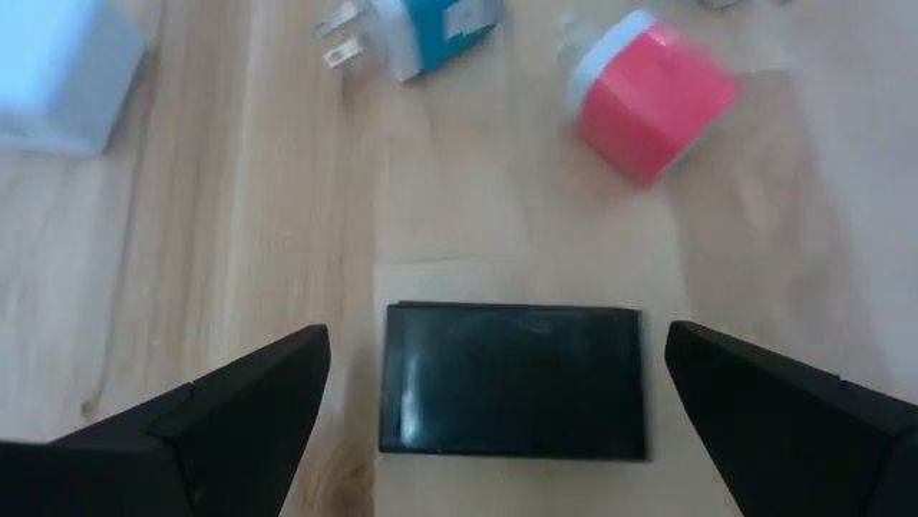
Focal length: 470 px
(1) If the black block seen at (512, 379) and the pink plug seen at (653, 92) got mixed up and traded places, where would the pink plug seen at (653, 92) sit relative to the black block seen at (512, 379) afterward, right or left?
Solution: left
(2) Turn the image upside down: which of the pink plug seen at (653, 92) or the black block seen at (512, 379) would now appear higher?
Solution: the black block
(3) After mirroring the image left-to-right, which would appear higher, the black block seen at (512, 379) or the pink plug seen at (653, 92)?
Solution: the pink plug
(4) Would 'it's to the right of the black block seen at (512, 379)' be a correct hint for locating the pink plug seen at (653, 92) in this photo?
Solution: yes
